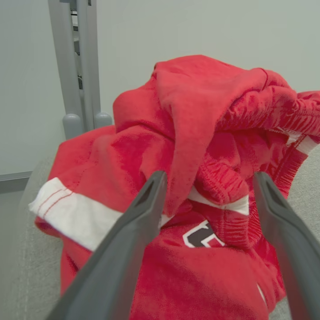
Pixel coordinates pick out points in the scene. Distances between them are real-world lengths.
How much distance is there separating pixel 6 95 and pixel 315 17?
30.81 inches

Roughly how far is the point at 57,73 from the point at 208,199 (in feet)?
1.549

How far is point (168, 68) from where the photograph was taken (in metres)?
0.168

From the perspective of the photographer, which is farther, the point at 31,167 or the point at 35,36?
the point at 31,167

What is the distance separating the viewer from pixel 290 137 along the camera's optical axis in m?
0.127

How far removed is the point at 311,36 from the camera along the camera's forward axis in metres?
0.561

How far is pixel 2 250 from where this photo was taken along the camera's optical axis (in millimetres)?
505

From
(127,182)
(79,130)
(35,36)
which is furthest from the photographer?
(79,130)

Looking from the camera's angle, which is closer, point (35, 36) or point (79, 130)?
point (35, 36)

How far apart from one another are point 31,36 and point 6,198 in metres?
0.392

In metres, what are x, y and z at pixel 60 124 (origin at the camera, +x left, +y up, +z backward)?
(0.225, 0.082, -0.547)

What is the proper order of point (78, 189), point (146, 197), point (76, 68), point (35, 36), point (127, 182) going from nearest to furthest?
point (146, 197)
point (127, 182)
point (78, 189)
point (35, 36)
point (76, 68)

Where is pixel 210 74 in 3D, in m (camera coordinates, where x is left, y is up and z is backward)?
(-0.039, 0.067, -0.166)

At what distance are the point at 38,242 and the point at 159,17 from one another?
0.457 m

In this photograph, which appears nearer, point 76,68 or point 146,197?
point 146,197

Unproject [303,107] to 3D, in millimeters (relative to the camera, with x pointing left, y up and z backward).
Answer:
(-80, 30, -109)

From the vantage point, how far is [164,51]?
499 mm

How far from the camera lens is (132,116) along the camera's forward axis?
0.143 meters

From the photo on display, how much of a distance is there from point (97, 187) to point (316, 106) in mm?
140

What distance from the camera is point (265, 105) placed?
0.341 ft

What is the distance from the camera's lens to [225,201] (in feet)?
0.364

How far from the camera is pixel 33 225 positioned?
20.8 centimetres

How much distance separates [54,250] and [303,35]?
748 mm
